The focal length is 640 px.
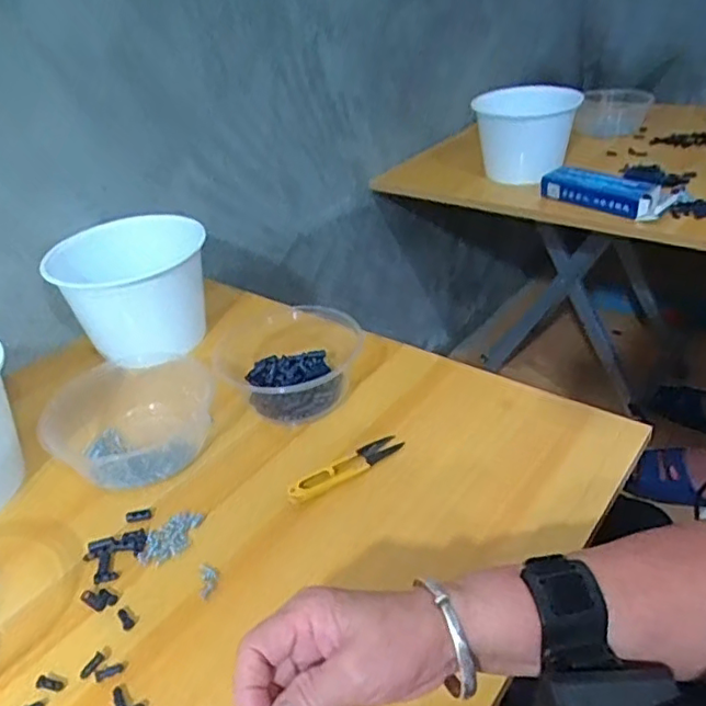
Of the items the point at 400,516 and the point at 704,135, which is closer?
the point at 400,516

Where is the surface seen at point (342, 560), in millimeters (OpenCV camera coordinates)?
(-7, 143, 439)

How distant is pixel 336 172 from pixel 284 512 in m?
0.568

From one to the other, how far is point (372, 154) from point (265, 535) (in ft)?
2.115

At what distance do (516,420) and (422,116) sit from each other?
0.624m

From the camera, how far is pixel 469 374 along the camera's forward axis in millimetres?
575

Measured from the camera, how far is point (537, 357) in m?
1.225

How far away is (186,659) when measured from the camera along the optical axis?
0.391 m

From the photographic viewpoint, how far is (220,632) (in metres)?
0.403

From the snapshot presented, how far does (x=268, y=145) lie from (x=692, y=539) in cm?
65.9

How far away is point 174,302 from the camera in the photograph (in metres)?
0.648

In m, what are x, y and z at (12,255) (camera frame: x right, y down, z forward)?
(-0.333, -0.095, 0.622)

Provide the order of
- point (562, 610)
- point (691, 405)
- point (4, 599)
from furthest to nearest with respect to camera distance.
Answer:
point (691, 405), point (4, 599), point (562, 610)

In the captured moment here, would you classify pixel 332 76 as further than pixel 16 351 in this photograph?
Yes

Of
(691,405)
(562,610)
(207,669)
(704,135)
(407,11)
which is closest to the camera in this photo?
(562,610)

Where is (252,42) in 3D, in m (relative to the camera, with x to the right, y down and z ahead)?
(-0.120, -0.371, 0.760)

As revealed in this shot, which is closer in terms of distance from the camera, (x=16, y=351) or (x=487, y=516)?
(x=487, y=516)

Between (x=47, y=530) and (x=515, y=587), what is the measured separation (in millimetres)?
359

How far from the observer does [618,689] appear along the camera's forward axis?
0.295m

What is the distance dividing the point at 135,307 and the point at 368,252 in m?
0.466

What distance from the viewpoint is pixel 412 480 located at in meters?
0.486

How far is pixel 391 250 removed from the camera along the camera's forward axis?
104.5 centimetres

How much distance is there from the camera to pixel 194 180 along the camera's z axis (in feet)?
2.404
